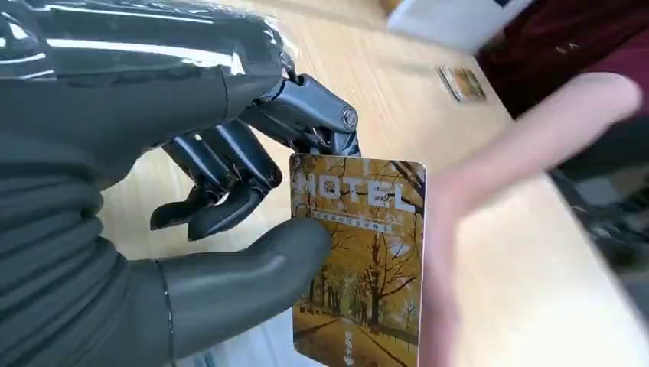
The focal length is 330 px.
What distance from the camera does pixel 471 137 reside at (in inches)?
16.40

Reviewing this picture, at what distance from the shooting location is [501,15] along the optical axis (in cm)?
46.7

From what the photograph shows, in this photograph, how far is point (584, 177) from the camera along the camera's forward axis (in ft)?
2.227

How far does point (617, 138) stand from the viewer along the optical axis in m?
0.613

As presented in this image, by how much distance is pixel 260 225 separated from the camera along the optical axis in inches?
8.62
